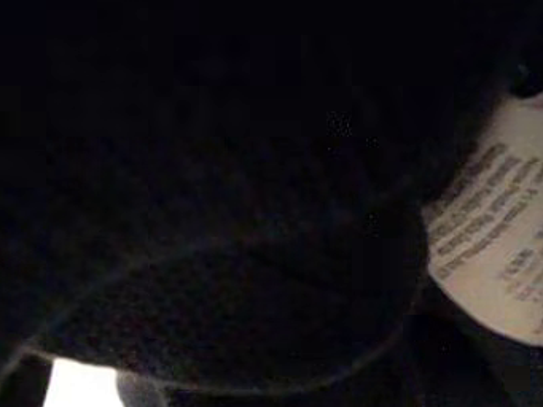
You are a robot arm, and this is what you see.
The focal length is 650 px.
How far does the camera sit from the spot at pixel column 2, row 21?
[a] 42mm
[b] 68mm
[a]

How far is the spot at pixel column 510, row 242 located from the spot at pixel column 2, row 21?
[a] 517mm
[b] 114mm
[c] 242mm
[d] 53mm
[d]

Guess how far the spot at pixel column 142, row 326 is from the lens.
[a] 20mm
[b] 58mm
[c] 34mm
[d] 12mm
[b]

